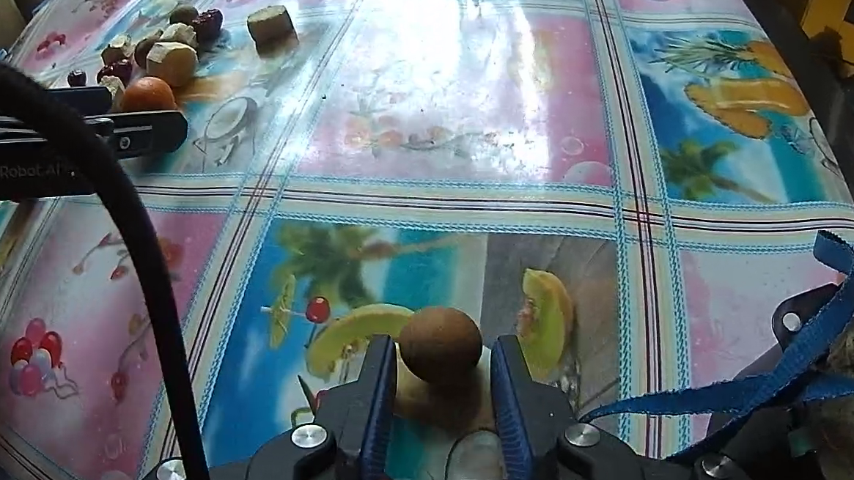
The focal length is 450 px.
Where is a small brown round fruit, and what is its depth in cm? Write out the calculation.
Location: (437, 338)
Opposite edges: (406, 324), (475, 366)
Apparent size = √((475 − 406)² + (366 − 324)²) = 81 px
Actual size ≈ 2.2 cm
Depth = focal length × actual size ÷ apparent size = 450 × 2.2 ÷ 81 = 12.2 cm
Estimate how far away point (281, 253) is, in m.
0.160
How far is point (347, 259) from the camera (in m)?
0.156
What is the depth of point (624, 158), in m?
0.167
